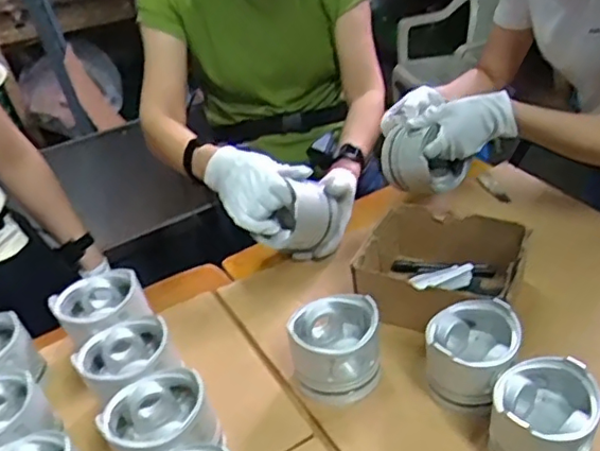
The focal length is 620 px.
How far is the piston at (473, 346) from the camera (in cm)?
69.3
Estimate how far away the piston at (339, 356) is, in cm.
71.8
